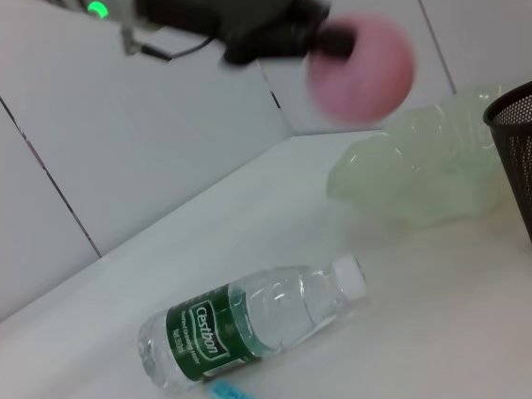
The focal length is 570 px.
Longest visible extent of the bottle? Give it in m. ~0.176 m
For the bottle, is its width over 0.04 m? yes
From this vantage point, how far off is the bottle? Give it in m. ~0.406 m
